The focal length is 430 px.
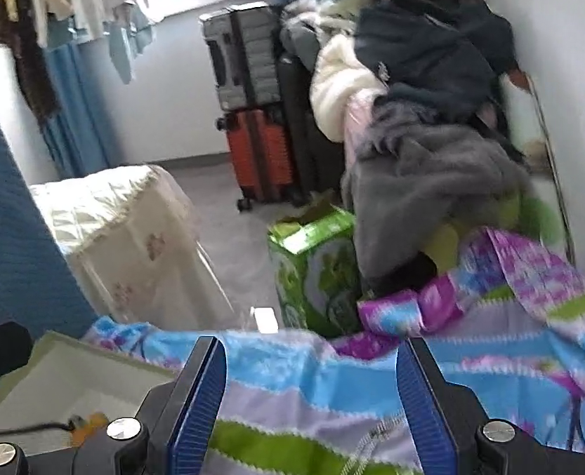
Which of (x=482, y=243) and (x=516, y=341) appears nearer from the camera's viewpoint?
(x=516, y=341)

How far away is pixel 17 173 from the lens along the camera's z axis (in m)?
0.513

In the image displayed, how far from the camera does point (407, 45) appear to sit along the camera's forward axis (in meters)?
0.919

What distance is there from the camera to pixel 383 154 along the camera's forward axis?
785 mm

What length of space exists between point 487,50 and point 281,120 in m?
0.889

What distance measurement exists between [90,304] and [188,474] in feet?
2.047

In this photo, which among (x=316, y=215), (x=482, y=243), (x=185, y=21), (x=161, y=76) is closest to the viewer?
(x=482, y=243)

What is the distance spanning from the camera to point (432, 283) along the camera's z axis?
73.1cm

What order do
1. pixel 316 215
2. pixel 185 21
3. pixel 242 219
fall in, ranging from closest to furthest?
pixel 316 215, pixel 242 219, pixel 185 21

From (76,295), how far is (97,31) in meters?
0.969

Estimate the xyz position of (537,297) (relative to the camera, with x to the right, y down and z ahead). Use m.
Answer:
(0.344, 0.086, 0.533)

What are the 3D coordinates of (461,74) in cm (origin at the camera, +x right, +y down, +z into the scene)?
(35.1, -34.2, 80.5)

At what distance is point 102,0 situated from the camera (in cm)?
120.2

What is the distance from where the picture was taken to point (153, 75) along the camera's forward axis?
2242mm

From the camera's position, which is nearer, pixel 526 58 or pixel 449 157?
pixel 449 157

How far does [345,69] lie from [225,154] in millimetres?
1371

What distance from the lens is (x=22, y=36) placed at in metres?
1.245

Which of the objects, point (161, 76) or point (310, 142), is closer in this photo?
point (310, 142)

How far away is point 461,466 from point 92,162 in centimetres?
265.5

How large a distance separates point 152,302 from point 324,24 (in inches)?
41.46

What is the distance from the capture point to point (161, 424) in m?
0.082

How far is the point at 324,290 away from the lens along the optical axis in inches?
37.24

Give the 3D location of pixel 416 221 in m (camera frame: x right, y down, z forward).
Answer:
(0.202, -0.026, 0.685)
